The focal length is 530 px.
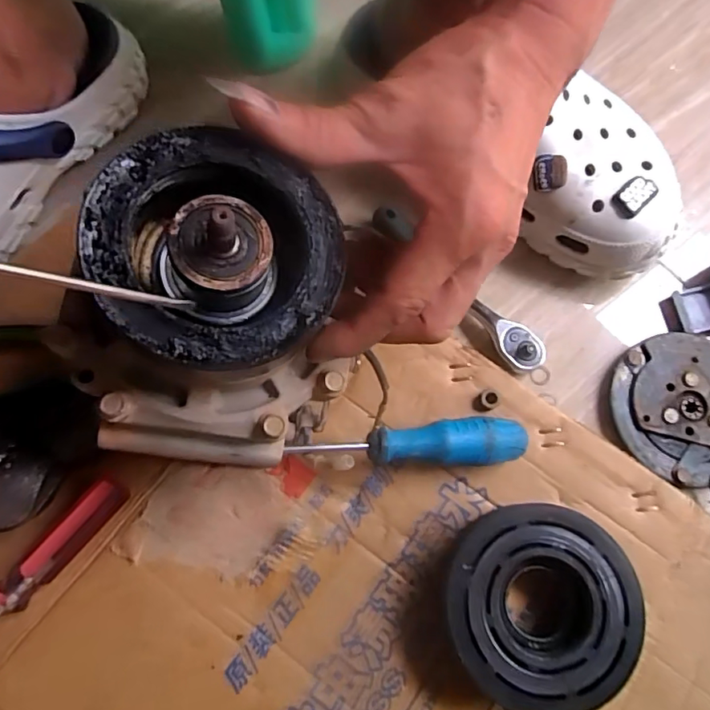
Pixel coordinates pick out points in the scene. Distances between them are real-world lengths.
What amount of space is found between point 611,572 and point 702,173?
31.3cm

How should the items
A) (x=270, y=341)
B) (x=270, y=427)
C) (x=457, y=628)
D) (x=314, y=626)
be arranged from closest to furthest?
(x=270, y=341), (x=270, y=427), (x=457, y=628), (x=314, y=626)

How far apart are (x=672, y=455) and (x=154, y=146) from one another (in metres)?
0.341

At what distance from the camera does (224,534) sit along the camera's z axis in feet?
1.054

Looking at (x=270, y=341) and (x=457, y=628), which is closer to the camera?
(x=270, y=341)

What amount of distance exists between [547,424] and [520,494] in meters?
0.048

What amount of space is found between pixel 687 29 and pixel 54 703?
0.656 m

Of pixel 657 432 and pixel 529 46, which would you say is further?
pixel 657 432

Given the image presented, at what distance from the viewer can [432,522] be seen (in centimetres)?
32.3

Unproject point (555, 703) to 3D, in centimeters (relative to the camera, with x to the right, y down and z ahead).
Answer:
(10.1, 17.6, 26.1)

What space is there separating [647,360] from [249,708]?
1.056 feet

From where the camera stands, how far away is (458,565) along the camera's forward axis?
283 mm

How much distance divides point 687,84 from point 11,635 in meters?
0.607

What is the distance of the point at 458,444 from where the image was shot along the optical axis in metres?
0.299

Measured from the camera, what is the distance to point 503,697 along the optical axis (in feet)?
0.864

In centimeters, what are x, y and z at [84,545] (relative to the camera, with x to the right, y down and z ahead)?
(-15.5, 11.0, 31.4)

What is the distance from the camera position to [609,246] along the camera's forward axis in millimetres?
338

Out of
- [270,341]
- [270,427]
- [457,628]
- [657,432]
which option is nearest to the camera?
[270,341]

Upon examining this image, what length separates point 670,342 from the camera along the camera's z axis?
1.166 feet

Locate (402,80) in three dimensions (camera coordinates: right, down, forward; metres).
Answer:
(0.018, -0.101, 0.196)

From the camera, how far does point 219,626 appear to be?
30.3 cm

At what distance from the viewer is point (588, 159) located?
1.106ft

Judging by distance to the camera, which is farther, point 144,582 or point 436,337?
point 144,582
